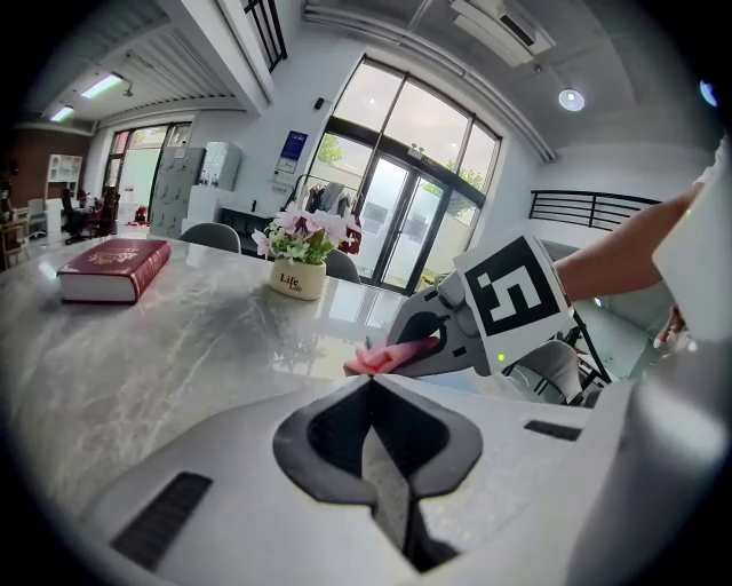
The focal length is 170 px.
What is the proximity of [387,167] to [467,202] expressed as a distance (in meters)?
1.894

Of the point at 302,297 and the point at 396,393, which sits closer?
the point at 396,393

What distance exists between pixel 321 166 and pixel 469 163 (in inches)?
122.27

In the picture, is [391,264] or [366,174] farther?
[391,264]

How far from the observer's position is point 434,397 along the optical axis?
0.230 ft

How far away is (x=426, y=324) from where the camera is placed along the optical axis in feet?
0.643

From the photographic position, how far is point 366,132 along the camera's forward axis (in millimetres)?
2451

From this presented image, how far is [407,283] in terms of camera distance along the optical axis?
141.25 inches

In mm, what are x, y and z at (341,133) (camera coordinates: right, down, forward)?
(-446, -2767, 2398)

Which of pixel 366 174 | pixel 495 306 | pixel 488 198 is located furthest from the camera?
pixel 488 198

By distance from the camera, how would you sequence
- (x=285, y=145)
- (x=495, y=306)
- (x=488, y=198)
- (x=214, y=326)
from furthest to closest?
(x=488, y=198)
(x=285, y=145)
(x=214, y=326)
(x=495, y=306)

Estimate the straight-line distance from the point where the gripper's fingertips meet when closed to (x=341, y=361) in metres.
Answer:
0.133

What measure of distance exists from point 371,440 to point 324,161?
138.41 inches

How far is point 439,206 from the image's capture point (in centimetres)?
315.8

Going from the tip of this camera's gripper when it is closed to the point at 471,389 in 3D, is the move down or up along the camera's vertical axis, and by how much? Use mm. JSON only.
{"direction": "down", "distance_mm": 111}

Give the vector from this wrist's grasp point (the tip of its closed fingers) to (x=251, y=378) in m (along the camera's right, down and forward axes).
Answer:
(-0.129, 0.039, 0.040)

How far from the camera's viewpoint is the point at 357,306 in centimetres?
42.5

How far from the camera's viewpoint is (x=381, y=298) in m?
0.546

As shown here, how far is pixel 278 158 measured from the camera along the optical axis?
2.138 metres

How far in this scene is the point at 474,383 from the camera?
25.4 cm

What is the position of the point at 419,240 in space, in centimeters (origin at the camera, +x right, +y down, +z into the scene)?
(106.2, -100.9, 335.2)

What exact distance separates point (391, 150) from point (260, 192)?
2402mm

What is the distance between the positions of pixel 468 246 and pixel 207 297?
4.203m

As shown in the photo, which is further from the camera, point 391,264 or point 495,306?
point 391,264

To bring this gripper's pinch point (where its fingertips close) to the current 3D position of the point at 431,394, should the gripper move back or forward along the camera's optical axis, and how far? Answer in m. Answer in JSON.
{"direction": "back", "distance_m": 0.036}

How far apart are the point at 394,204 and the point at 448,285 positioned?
336.8 centimetres

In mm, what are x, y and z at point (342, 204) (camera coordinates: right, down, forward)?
(-362, -1290, 2409)
